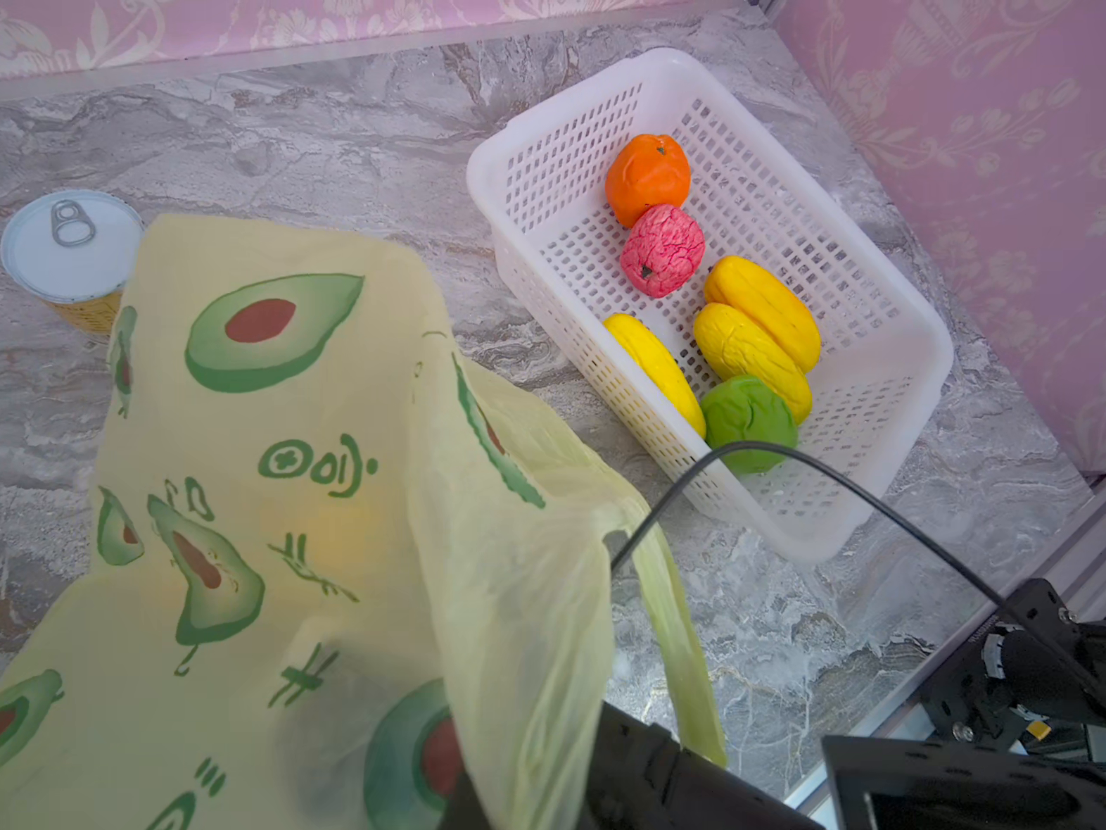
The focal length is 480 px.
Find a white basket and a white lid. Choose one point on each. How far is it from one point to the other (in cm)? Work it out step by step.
White basket: at (763, 212), depth ≈ 42.7 cm
White lid: at (69, 256), depth ≈ 28.9 cm
Gap in the image plane ≈ 50.2 cm
Depth gap = 42.7 - 28.9 = 13.8 cm
Straight-line distance = √(gap in the image plane² + depth gap²) = √(50.2² + 13.8²) = 52.1 cm
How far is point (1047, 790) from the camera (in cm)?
12.5
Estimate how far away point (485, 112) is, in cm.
48.4
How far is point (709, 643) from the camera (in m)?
0.372
